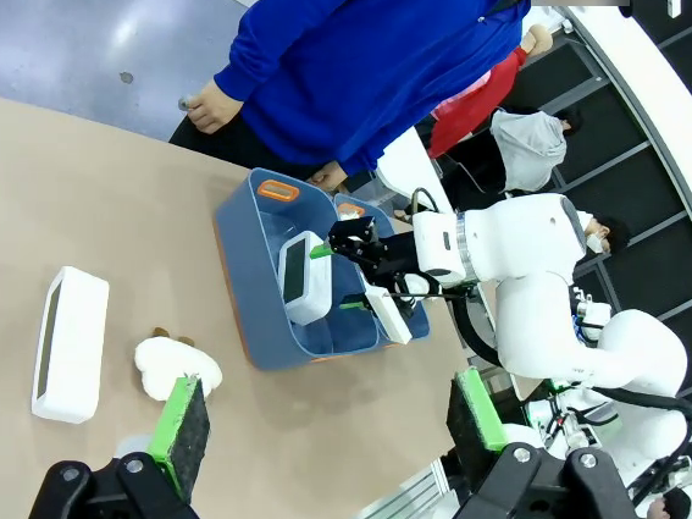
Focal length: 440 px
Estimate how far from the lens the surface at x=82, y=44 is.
1590 millimetres
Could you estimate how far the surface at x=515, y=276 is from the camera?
476 millimetres
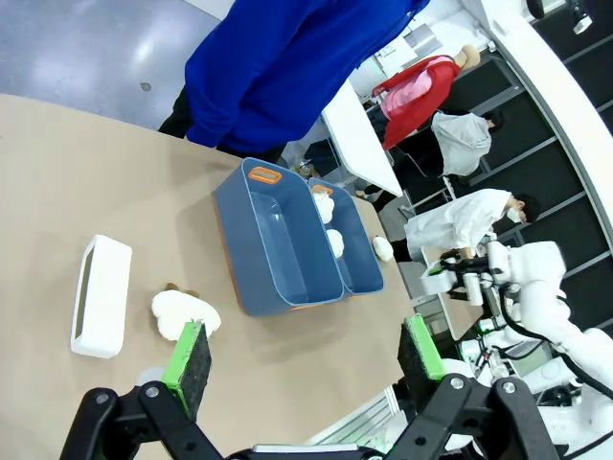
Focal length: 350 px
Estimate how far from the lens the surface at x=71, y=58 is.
1389 millimetres
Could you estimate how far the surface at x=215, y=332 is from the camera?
507 millimetres
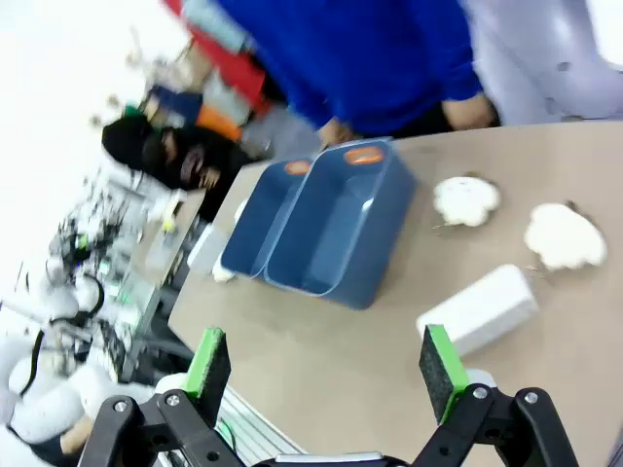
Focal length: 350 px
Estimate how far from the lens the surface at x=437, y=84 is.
640 millimetres
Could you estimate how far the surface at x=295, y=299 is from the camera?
688 millimetres
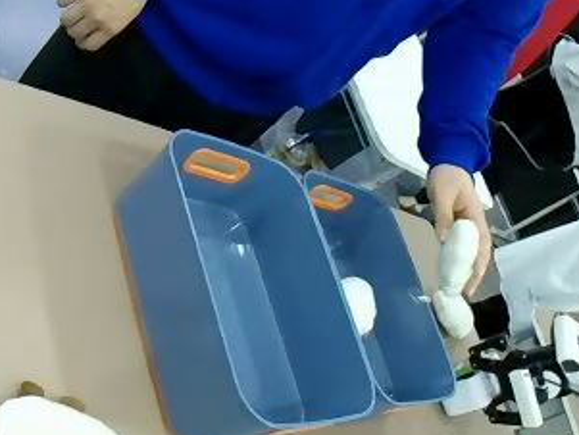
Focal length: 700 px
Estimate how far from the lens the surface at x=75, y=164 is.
630 millimetres
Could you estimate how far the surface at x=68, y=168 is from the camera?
620 millimetres
